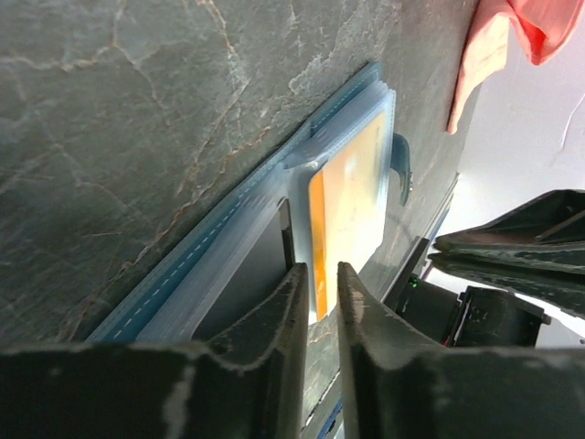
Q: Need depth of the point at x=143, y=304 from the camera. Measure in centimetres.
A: About 9.7 centimetres.
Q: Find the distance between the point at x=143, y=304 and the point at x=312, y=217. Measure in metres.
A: Looks like 0.060 metres.
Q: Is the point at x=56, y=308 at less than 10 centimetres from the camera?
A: yes
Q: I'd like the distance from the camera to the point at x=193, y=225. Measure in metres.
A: Maybe 0.107 metres.
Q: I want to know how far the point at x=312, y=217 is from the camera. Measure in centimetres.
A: Approximately 13.5 centimetres.
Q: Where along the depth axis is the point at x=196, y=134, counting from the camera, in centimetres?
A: It's 9.6 centimetres away.
